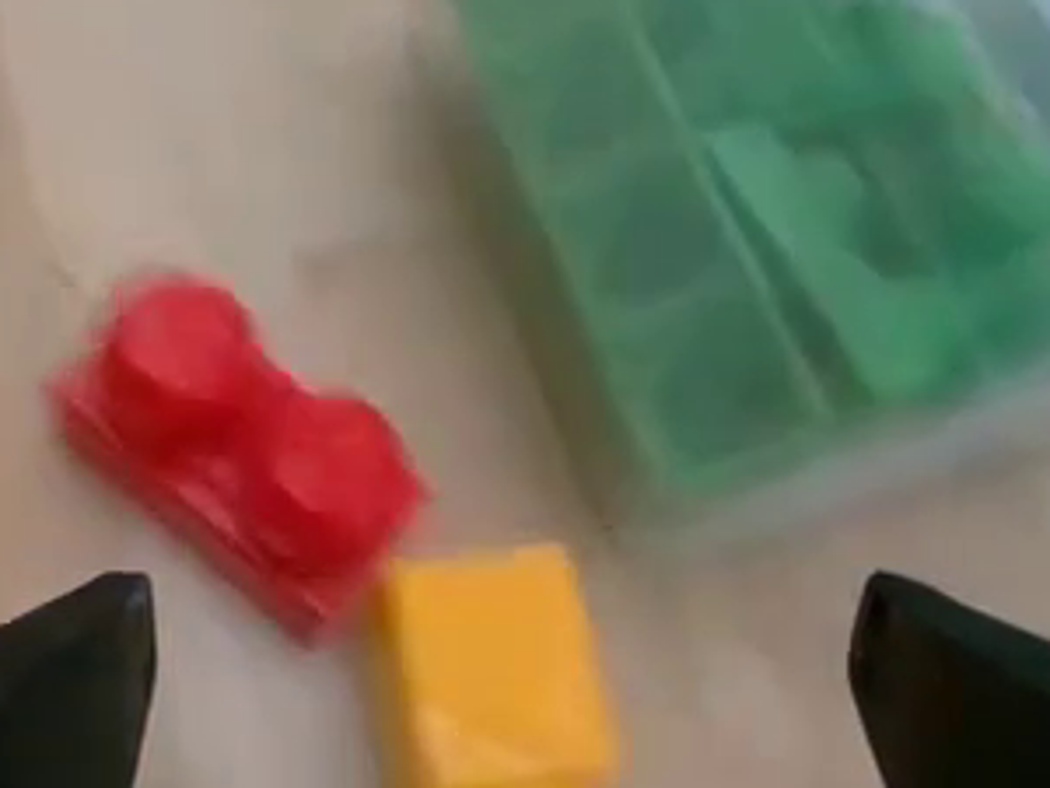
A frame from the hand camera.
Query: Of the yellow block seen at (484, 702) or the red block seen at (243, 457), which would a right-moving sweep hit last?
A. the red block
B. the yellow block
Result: B.
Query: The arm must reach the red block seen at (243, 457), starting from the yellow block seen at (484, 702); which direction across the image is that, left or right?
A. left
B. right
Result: A.
